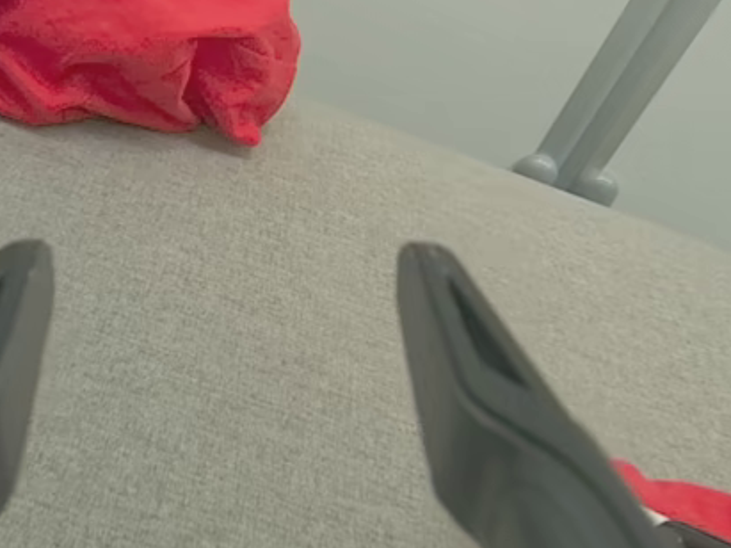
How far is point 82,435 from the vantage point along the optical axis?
0.746ft

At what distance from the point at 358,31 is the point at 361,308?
1.617 ft

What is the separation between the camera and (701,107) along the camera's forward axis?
80.7cm

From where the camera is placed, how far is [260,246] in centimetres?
32.1

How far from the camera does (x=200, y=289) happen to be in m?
0.290

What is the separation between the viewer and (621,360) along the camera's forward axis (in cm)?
35.9

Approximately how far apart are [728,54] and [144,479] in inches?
27.28

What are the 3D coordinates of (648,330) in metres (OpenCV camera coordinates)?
(0.114, 0.022, 0.387)

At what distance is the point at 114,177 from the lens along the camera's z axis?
0.317 metres

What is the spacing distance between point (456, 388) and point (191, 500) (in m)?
0.154

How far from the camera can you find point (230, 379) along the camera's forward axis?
0.866 ft

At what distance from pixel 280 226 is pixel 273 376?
3.20 inches

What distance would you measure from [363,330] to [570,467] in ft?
0.742

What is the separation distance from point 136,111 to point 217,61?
38 mm

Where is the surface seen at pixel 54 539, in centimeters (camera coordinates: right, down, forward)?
(-7.5, 6.5, 20.4)

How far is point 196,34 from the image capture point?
0.316 m

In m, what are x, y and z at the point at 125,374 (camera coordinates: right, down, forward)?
(-0.070, 0.030, 0.249)

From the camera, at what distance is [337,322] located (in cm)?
30.6
